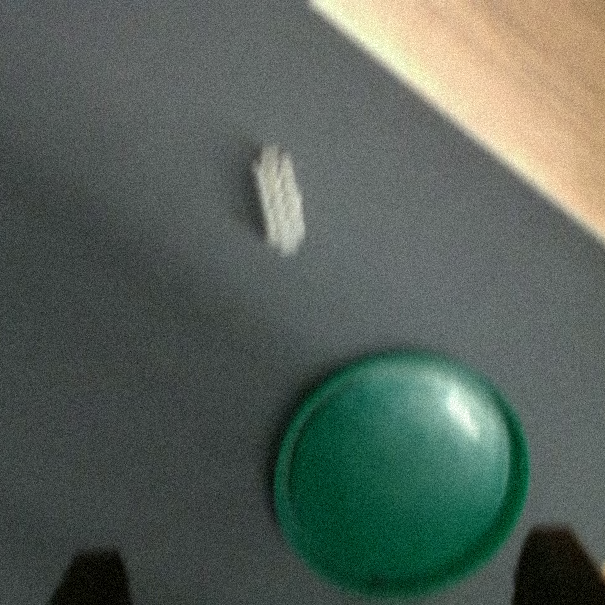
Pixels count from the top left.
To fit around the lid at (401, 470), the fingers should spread 88 mm.
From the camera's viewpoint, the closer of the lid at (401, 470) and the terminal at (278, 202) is the terminal.
